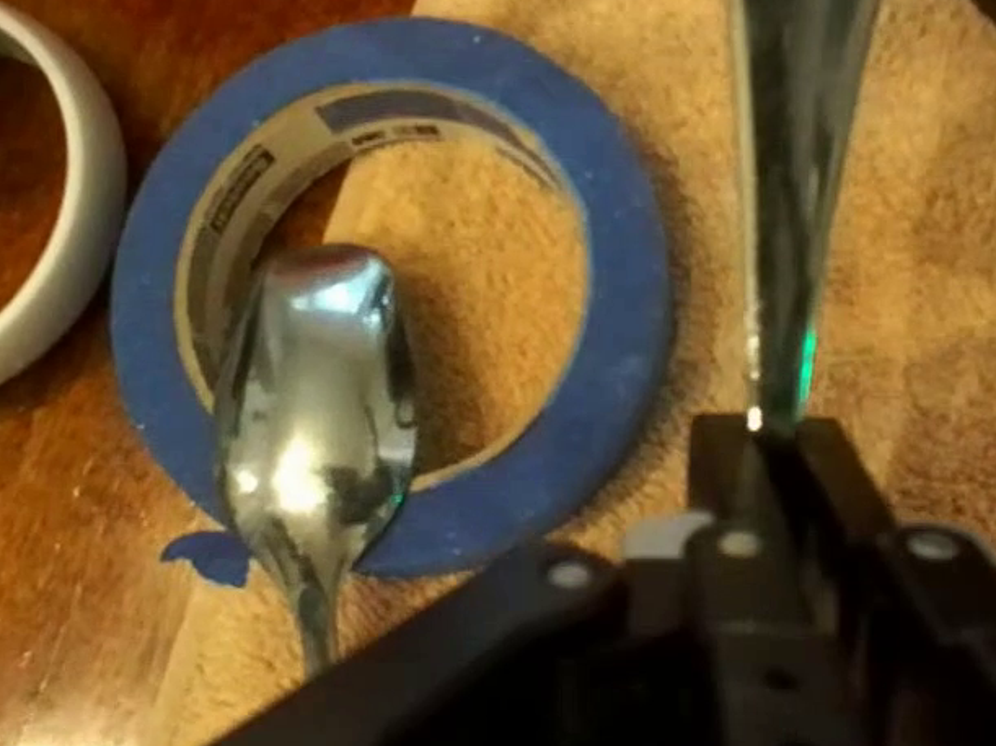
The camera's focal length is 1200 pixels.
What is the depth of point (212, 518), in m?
0.222
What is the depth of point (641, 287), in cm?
21.9
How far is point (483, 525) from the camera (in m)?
0.214
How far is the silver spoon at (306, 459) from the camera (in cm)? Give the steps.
Real span ≈ 3.6 cm
Edge pixels: (220, 463), (412, 455)
Apparent span = √((412 − 220)² + (463 − 455)²) = 192 px
Depth = focal length × real span / apparent span = 1200 × 3.6 / 192 = 22.5 cm
